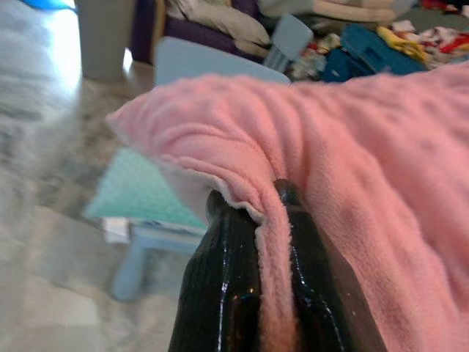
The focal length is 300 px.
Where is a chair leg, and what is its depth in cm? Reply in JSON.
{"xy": [127, 281], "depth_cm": 83.2}
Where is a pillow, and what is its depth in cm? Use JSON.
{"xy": [134, 191], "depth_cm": 69.3}
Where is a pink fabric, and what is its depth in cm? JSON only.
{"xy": [374, 148], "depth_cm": 12.5}
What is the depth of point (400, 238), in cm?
9.4
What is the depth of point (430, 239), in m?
0.102
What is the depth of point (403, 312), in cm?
7.6
